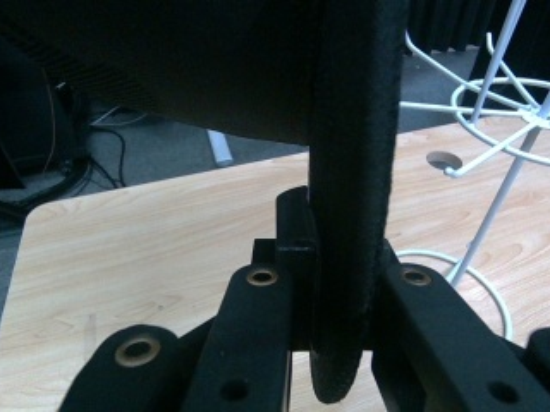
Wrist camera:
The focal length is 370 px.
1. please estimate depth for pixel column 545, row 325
33.0 cm.
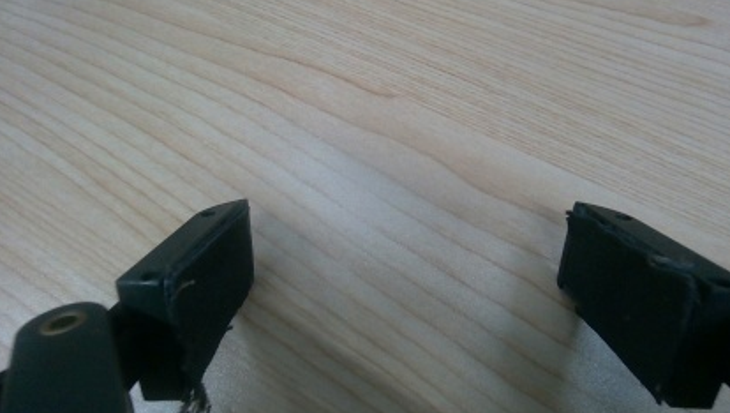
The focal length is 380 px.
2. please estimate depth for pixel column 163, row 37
15.2 cm.
